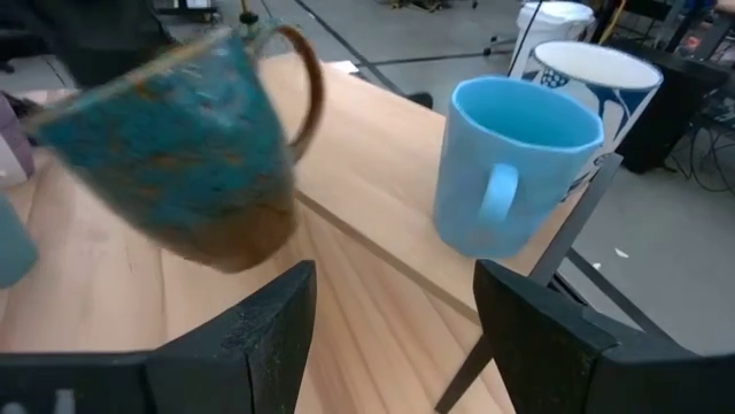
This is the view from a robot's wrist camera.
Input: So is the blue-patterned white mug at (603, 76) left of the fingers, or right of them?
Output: Right.
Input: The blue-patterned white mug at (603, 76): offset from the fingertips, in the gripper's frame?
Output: Right: 14.4 centimeters, up: 5.2 centimeters, forward: 15.7 centimeters.
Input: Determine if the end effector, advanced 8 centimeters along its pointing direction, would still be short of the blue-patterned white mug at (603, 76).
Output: Yes.
